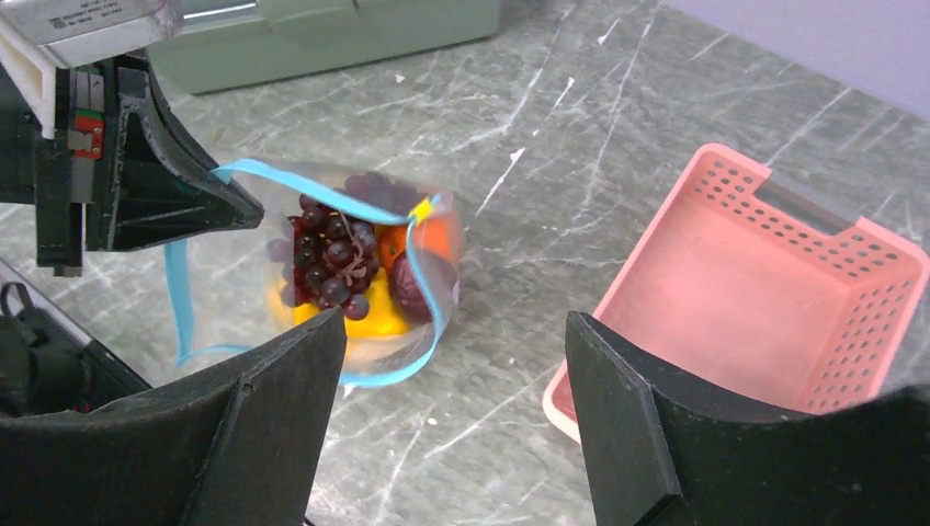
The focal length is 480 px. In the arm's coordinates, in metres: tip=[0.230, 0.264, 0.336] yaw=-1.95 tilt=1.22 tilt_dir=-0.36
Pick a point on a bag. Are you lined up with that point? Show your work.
Bag: pixel (353, 246)
Going straight down, the gripper lands at: (493, 396)
Offset right in the image ≈ -0.099 m
Offset up in the image ≈ 0.099 m
Image right, in the arm's axes = (cos(yaw), sin(yaw)) = (cos(-1.95), sin(-1.95)) = (-0.370, -0.929)
Image up, in the arm's axes = (-sin(yaw), cos(yaw)) = (0.929, -0.370)
Move = offset right × image right + offset up × image up = -0.099 × (-0.370, -0.929) + 0.099 × (0.929, -0.370) = (0.129, 0.055) m
New position = tip + move = (0.230, 0.264) + (0.129, 0.055) = (0.359, 0.319) m
Length of the move = √(0.129² + 0.055²) = 0.140 m
Lined up (within 0.02 m)? 0.140 ≥ 0.02, so no
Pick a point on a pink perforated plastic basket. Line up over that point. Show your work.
Pink perforated plastic basket: pixel (767, 290)
Going straight down, the gripper lands at: (493, 396)
Offset right in the image ≈ 0.275 m
Offset up in the image ≈ 0.099 m
Image right, in the arm's axes = (cos(yaw), sin(yaw)) = (cos(-1.95), sin(-1.95)) = (-0.370, -0.929)
Image up, in the arm's axes = (-sin(yaw), cos(yaw)) = (0.929, -0.370)
Move = offset right × image right + offset up × image up = 0.275 × (-0.370, -0.929) + 0.099 × (0.929, -0.370) = (-0.010, -0.292) m
New position = tip + move = (0.230, 0.264) + (-0.010, -0.292) = (0.220, -0.028) m
Length of the move = √((-0.010)² + (-0.292)²) = 0.292 m
Lined up to begin with (within 0.02 m)? 0.292 ≥ 0.02, so no
